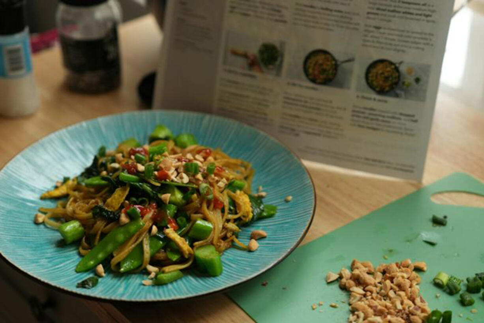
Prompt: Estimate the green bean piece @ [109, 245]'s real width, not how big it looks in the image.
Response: Maybe 1.2cm.

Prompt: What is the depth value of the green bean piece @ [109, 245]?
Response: I'd estimate 77.9cm.

